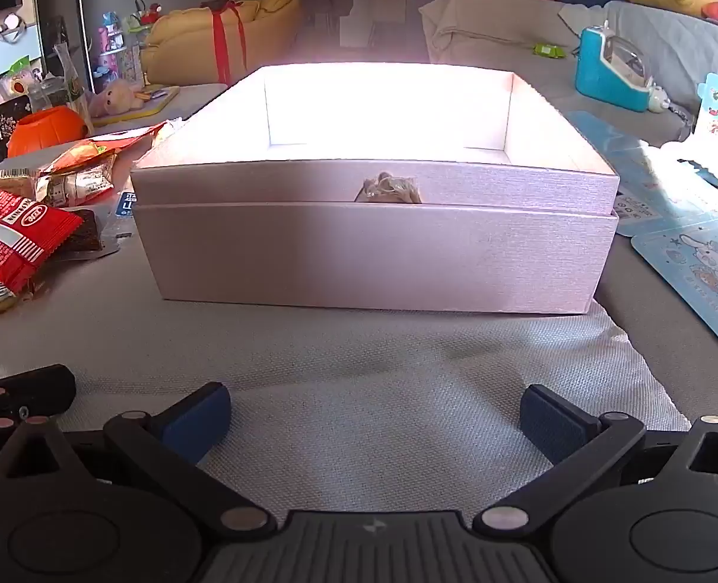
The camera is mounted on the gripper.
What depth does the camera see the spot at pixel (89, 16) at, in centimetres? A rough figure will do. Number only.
222
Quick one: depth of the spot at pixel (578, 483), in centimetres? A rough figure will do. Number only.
6
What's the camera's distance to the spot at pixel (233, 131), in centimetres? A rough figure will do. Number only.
27
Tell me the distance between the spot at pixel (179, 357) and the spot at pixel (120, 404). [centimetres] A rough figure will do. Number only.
3
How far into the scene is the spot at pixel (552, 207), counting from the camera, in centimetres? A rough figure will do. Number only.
15
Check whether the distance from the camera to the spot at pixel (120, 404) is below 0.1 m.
No.
